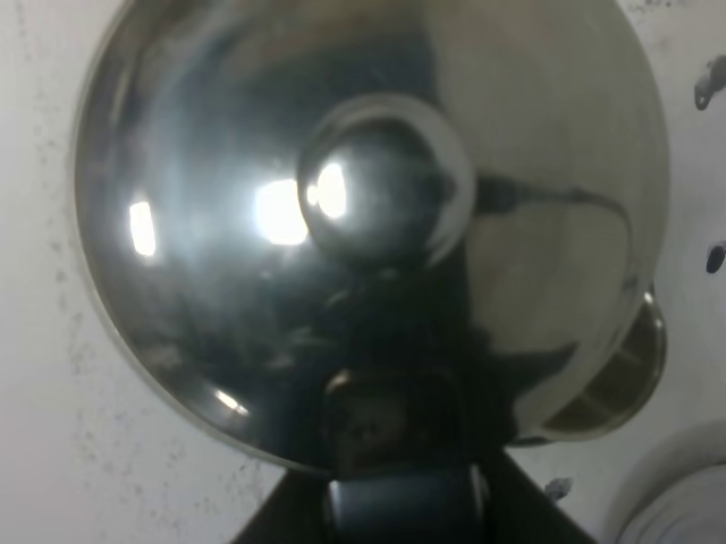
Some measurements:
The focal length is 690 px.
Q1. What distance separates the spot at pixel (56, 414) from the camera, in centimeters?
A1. 23.5 centimeters

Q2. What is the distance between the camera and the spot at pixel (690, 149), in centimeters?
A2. 25.8 centimeters

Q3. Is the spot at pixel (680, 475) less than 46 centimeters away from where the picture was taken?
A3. yes

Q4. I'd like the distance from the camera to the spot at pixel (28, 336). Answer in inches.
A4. 9.0 inches

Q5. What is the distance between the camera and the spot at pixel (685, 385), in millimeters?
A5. 279 millimeters

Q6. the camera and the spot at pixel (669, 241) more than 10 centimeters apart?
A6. yes

